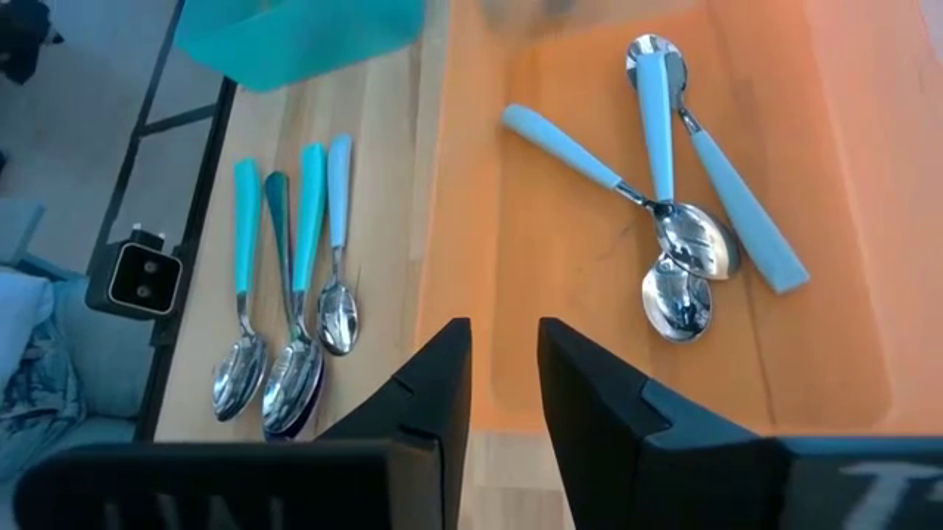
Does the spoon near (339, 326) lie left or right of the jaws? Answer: Left!
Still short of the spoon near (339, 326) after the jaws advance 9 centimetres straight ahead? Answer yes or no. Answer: yes
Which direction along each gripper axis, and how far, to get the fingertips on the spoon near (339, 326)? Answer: Left 8.9 centimetres, down 8.2 centimetres and forward 16.2 centimetres
